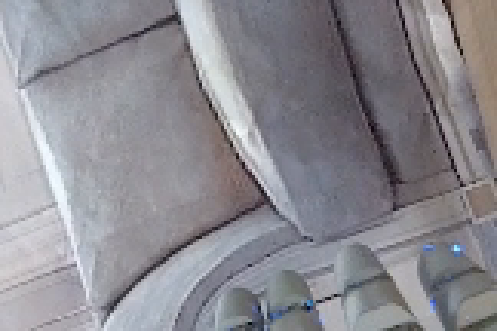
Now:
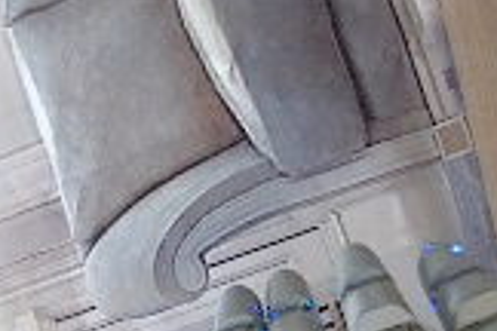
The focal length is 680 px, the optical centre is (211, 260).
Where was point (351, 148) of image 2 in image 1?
[376, 212]
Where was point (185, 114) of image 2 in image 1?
[204, 177]
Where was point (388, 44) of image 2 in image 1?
[412, 104]
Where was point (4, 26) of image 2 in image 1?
[17, 87]
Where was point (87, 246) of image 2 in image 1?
[103, 313]
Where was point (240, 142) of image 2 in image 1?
[261, 206]
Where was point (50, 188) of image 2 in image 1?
[65, 253]
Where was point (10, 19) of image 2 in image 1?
[24, 81]
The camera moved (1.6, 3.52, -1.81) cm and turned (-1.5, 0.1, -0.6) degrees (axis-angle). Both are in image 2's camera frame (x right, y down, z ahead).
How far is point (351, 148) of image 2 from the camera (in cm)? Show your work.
Same point in image 1: (376, 212)
Lens distortion: small, but non-square pixels can throw off triangulation
Estimated depth ≈ 53.8 cm
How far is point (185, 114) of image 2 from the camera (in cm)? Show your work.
Same point in image 1: (204, 177)
Lens distortion: small, but non-square pixels can throw off triangulation
Estimated depth ≈ 56.0 cm
